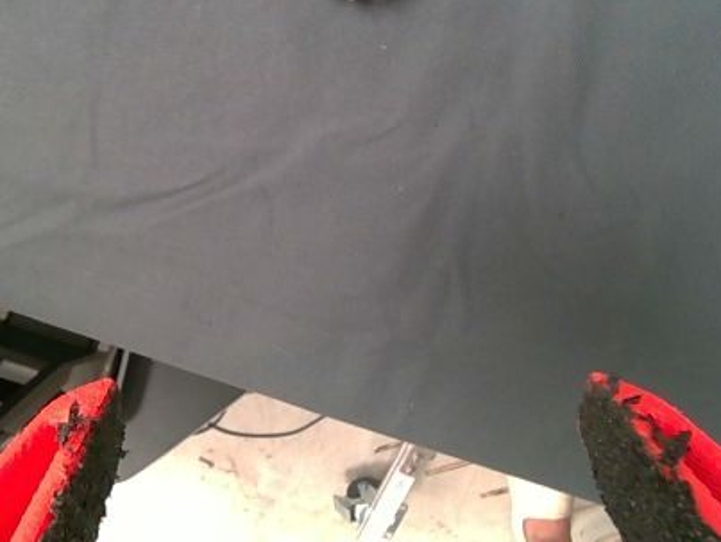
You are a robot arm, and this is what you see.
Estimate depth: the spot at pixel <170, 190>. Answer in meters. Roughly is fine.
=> 0.28 m
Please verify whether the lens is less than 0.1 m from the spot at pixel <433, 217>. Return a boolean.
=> false
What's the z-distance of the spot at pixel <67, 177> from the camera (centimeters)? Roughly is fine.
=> 28 cm
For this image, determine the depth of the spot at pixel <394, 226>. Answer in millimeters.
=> 291 mm
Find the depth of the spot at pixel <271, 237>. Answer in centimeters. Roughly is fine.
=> 29 cm
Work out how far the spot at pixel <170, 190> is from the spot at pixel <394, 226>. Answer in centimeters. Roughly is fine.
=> 10 cm
